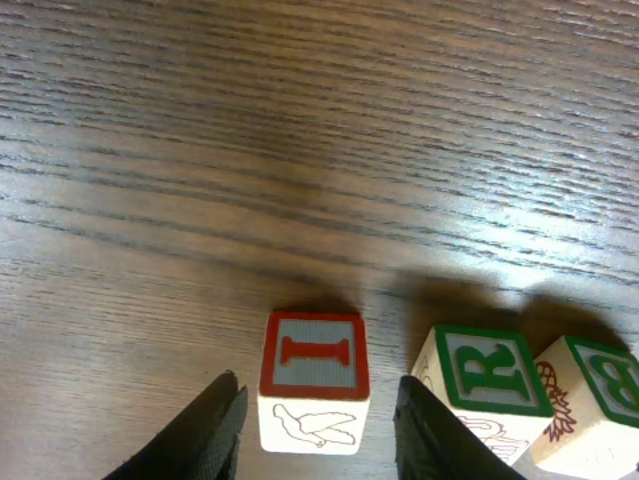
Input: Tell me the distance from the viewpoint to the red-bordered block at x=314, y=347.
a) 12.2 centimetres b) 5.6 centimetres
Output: a) 12.2 centimetres
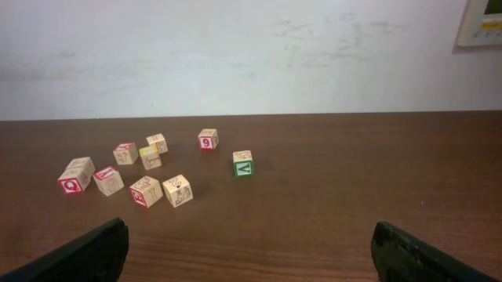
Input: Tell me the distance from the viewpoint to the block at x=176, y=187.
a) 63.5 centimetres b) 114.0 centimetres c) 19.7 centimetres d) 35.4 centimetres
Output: d) 35.4 centimetres
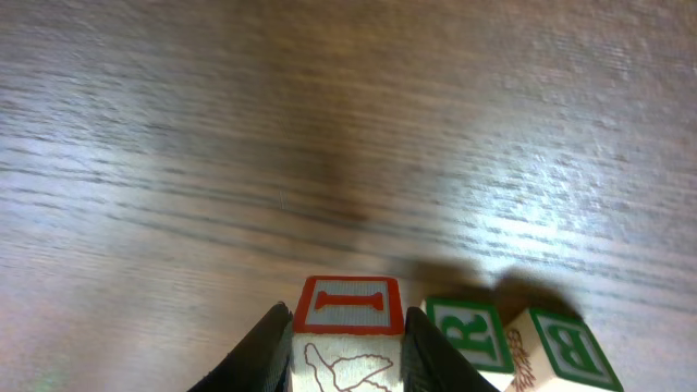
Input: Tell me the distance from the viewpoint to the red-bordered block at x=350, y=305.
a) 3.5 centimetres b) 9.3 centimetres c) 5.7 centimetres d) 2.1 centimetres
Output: b) 9.3 centimetres
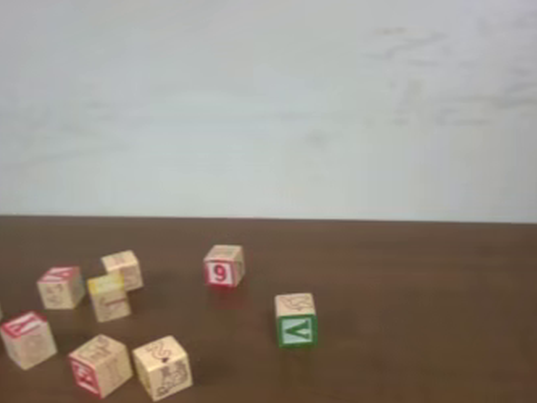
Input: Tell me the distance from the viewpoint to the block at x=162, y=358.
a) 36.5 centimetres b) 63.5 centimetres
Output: a) 36.5 centimetres
